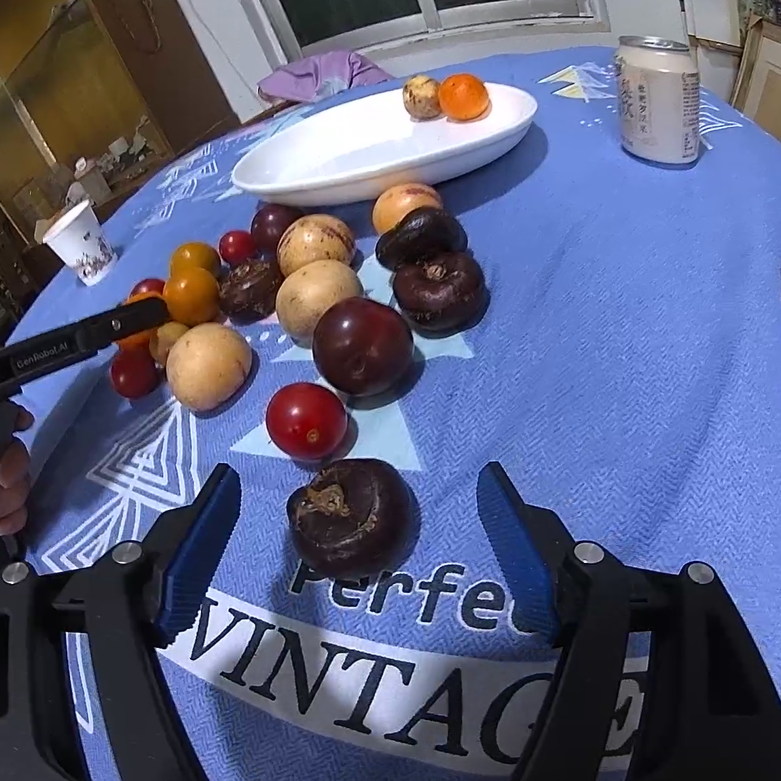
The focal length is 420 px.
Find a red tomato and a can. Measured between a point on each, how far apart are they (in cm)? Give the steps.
Red tomato: at (307, 418), depth ≈ 14.7 cm
Can: at (657, 72), depth ≈ 16.4 cm
Offset across the image ≈ 29.0 cm
Depth offset = 16.4 - 14.7 = 1.7 cm
Distance = √(offset across the image² + depth offset²) = √(29.0² + 1.7²) = 29.0 cm
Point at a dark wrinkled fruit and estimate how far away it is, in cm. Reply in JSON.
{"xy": [352, 519], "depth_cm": 11.8}
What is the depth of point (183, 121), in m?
1.136
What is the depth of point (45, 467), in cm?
22.3
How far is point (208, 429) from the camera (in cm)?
19.6
